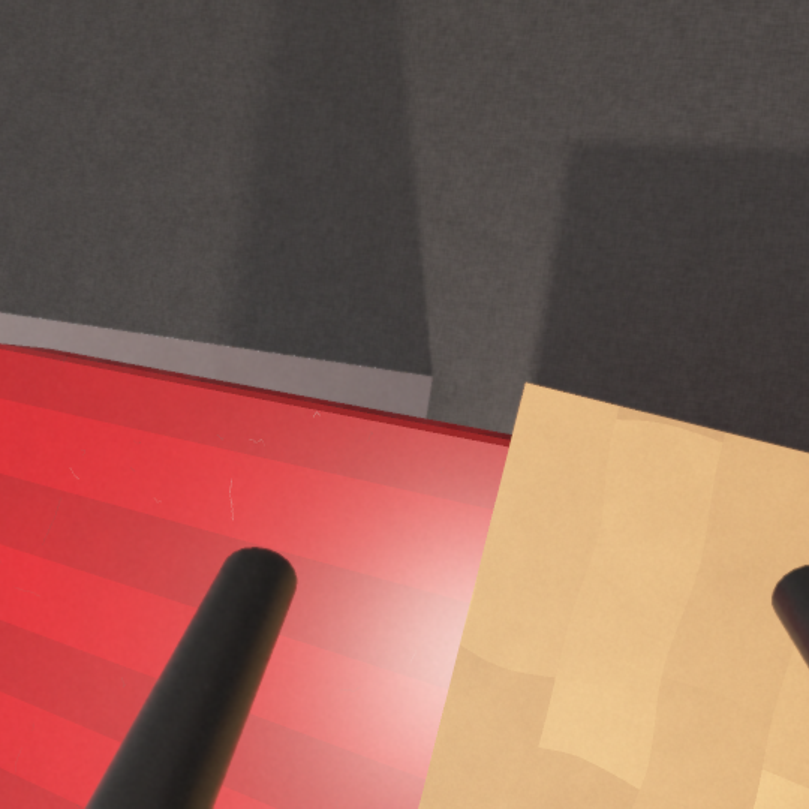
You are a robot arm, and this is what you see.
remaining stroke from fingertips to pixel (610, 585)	7.8 cm.
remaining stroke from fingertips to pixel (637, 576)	7.7 cm.
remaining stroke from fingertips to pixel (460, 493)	10.2 cm.
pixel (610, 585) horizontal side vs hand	Right.
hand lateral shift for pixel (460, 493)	Left 1.2 cm.
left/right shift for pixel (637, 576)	Right 3.7 cm.
